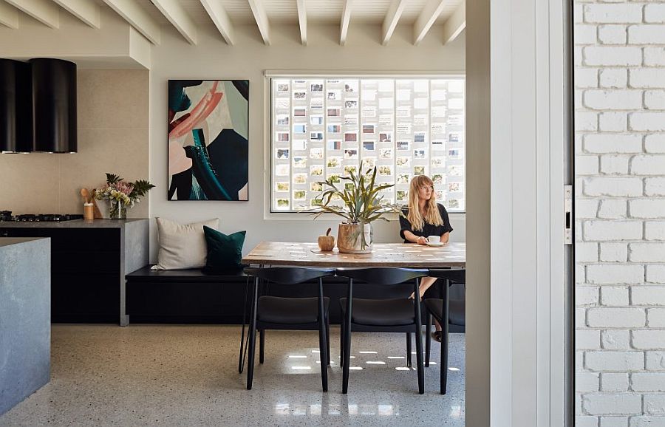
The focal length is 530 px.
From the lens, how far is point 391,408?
3.15 m

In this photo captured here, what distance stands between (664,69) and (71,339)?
4720mm

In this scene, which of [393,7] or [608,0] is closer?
[608,0]

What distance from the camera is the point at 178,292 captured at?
5094 mm

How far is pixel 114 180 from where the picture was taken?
562cm

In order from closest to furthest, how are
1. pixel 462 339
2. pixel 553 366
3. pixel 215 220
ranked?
pixel 553 366 < pixel 462 339 < pixel 215 220

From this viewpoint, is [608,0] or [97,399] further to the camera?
[97,399]

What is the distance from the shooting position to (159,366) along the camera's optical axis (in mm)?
3904

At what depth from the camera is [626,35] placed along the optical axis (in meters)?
1.58

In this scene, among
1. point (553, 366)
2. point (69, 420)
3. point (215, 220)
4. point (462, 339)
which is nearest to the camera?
point (553, 366)

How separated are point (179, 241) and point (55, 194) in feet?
5.02

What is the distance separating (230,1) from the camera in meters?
5.06

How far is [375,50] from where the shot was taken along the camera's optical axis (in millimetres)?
5754

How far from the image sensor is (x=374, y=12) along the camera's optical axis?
5.39 meters

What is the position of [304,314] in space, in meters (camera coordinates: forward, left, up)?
(3.45, 0.18, -0.65)

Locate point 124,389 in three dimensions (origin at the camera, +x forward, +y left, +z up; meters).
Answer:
(3.43, 1.34, -1.13)

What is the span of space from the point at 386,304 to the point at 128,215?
133 inches

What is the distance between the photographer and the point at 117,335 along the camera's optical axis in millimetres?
4789

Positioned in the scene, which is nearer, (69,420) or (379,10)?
(69,420)

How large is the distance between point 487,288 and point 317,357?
2.80m

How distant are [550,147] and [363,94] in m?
4.42

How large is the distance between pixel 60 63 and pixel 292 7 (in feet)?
7.67

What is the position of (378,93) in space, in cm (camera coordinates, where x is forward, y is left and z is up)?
(584, -51, 132)
